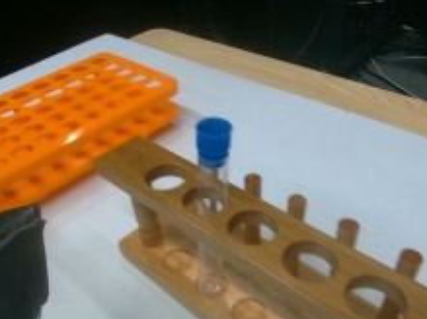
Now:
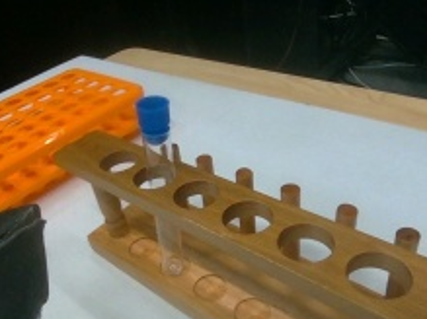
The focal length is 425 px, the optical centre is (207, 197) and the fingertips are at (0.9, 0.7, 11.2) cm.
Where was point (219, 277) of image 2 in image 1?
[258, 302]
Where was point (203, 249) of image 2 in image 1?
[241, 271]
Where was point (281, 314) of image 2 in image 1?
out of view
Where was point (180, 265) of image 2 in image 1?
[217, 284]
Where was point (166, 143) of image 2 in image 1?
[222, 169]
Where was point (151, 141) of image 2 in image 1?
[207, 165]
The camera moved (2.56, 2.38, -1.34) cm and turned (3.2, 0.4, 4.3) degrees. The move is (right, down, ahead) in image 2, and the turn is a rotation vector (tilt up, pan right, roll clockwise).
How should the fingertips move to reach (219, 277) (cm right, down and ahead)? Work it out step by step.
Match in image 1: (258, 302)
Lens distortion: small
Without the rotation = (258, 302) rotated by (-3.2, -0.4, -4.3) degrees = (264, 323)
Shift in y = 323 - 277 = 46 px
Pixels from centre = 323 - 197 = 126 px
Depth = (focal length · move down - pixels from centre · move ahead) / shift = (425 · 2.38 - 126 · (-1.34)) / 46 = (1011.5 - (-168.84)) / 46 = 1180.34 / 46 = 25.7 cm
Right of the camera = (x - centre x) · depth / focal length = (219 - 207) · 25.7 / 425 = 0.7 cm
Down from the camera = (y - centre y) · depth / focal length = (277 - 197) · 25.7 / 425 = 4.8 cm
From the fingertips = (right, down, depth) - fingertips = (0.7, 4.8, 25.7) - (0.9, 0.7, 11.2) = (-0.2, 4.1, 14.5) cm
Would closing now pinch that exact spot? no
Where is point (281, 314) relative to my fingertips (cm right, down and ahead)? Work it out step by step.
Match in image 1: out of view, so can't triangulate
Estimated depth ≈ 22.8 cm
Right of the camera = (x - centre x) · depth / focal length = (281 - 207) · 22.8 / 425 = 4.0 cm
Down from the camera = (y - centre y) · depth / focal length = (314 - 197) · 22.8 / 425 = 6.3 cm
From the fingertips = (right, down, depth) - fingertips = (4.0, 6.3, 22.8) - (0.9, 0.7, 11.2) = (3.1, 5.6, 11.6) cm
Would closing now pinch that exact spot? no
